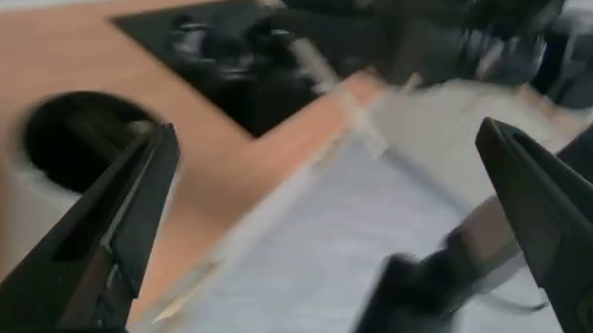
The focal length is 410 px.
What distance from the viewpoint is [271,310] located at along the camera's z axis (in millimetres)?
1517

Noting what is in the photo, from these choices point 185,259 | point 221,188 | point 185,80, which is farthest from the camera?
point 185,80

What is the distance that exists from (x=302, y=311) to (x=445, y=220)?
4.334 ft

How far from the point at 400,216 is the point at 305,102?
1.515 meters

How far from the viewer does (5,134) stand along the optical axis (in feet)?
1.819

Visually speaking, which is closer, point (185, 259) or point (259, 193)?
point (185, 259)

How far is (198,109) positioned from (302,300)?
3.527 ft

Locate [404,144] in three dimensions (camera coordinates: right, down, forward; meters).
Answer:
(0.624, -0.127, 2.298)

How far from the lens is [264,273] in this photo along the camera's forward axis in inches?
62.48

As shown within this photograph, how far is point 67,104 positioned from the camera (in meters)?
0.384

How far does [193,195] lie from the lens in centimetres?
64.8

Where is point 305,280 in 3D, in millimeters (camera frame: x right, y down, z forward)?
(37, 475, 1691)

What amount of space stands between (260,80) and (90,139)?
0.591 m

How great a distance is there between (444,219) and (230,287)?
5.204 feet

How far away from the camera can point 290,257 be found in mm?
1709

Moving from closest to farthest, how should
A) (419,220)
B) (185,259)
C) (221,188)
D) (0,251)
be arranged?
(0,251), (185,259), (221,188), (419,220)

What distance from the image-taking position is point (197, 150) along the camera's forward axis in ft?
2.363

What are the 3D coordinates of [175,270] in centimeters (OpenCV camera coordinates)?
(-16.3, 14.0, 54.5)

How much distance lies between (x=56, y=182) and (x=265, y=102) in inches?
23.89

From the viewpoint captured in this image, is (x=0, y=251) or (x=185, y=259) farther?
(x=185, y=259)

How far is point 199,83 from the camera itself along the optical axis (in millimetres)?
853

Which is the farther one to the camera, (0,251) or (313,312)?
(313,312)

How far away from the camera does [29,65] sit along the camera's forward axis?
0.668 meters
